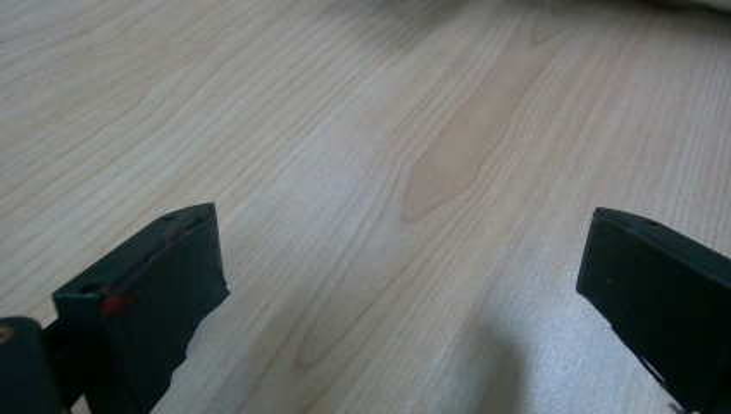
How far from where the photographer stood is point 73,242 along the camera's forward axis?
0.128m

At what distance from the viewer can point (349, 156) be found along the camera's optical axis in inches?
5.91

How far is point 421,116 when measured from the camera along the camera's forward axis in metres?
0.162

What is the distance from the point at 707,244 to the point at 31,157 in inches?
10.07

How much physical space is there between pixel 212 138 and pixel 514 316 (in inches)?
5.18

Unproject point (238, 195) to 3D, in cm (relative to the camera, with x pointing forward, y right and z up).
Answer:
(13.9, -4.7, 0.4)

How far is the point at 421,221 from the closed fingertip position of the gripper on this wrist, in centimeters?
2.3

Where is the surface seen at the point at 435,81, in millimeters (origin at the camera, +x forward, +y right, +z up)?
(174, 32, 59)

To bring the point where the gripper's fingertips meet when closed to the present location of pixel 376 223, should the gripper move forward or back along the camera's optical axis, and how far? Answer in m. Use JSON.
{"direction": "forward", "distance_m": 0.020}

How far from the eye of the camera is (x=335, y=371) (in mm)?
107

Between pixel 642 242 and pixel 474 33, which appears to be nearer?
pixel 642 242

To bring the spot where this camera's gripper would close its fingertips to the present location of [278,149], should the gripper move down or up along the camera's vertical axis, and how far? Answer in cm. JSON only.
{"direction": "up", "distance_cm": 3.1}

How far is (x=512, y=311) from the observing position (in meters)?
0.117

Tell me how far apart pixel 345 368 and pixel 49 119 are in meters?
0.163

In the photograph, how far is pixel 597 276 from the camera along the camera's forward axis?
0.085 m

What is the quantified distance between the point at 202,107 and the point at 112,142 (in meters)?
0.038

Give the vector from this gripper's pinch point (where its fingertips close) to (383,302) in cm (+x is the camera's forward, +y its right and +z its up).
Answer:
(0.5, -0.4, -2.3)

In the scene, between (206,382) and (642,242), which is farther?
(206,382)

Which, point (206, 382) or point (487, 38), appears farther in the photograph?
point (487, 38)

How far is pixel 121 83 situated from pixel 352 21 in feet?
0.386

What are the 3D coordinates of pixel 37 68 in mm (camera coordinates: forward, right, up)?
(177, -156, 66)

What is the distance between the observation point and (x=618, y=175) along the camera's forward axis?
0.146 metres

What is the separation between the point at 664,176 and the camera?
14.6 cm

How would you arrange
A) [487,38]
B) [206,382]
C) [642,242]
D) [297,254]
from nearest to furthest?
[642,242] → [206,382] → [297,254] → [487,38]

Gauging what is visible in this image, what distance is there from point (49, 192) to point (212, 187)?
2.39 inches

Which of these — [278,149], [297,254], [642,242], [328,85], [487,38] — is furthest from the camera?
[487,38]

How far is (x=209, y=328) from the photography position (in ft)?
0.371
